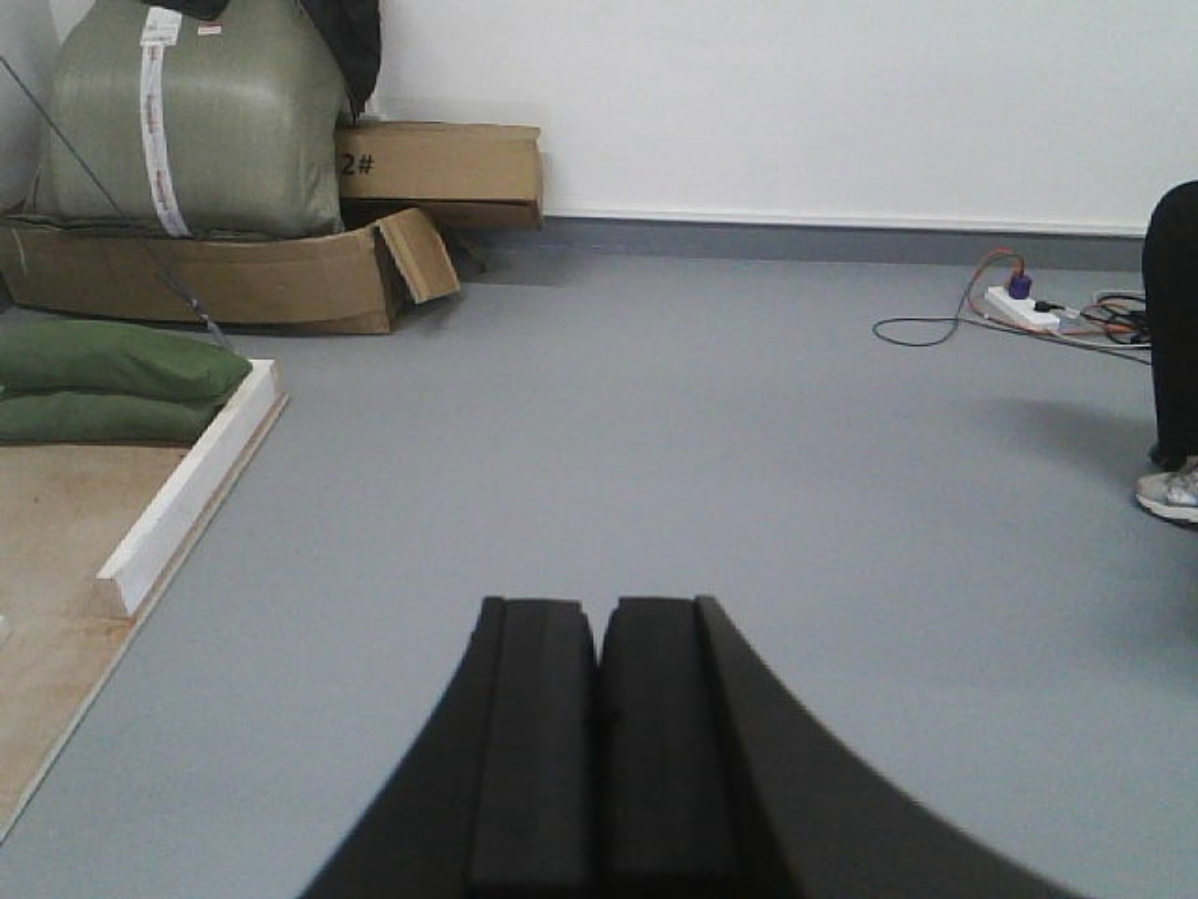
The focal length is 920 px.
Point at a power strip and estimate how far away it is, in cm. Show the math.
Location: (1000, 308)
Edge pixels: (983, 298), (1060, 323)
Size in pixels = sqrt((1060 - 983)^2 + (323 - 298)^2) = 81 px
Real size: about 19.3 cm
Distance from the camera = focal length * real size / size in pixels = 920 * 19.3 / 81 = 219.2 cm
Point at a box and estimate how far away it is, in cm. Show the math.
Location: (472, 176)
Edge pixels: (438, 223), (441, 124)
Size in pixels = sqrt((441 - 438)^2 + (223 - 124)^2) = 99 px
Real size: about 24.9 cm
Distance from the camera = focal length * real size / size in pixels = 920 * 24.9 / 99 = 231.4 cm
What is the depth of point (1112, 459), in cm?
179.7
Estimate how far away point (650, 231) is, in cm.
262.2
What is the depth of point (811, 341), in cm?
221.0
